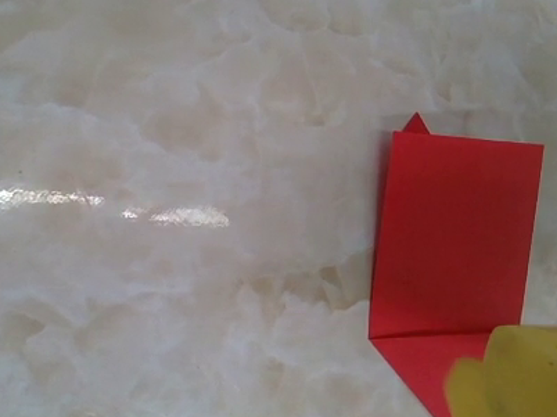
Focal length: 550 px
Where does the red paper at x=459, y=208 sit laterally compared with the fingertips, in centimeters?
12.6 cm right to line up with the red paper at x=459, y=208.
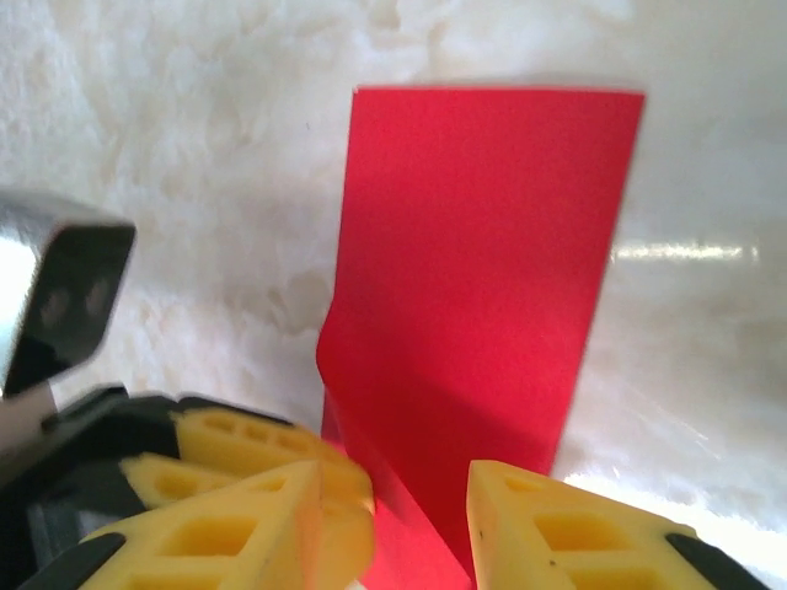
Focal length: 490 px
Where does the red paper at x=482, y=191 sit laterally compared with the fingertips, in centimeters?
2.5 cm right to line up with the red paper at x=482, y=191.
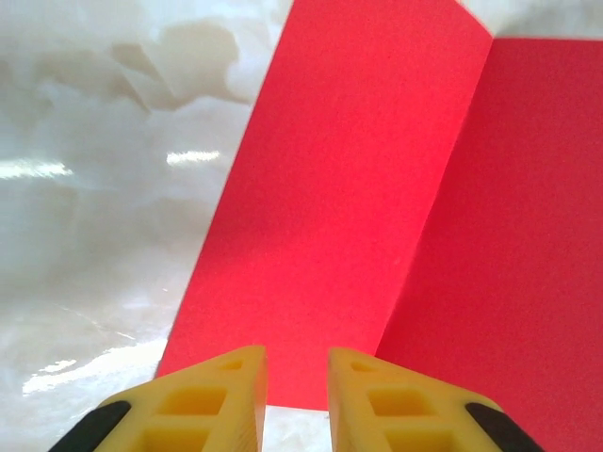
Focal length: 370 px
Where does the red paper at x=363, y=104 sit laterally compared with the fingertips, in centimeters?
2.6 cm right to line up with the red paper at x=363, y=104.
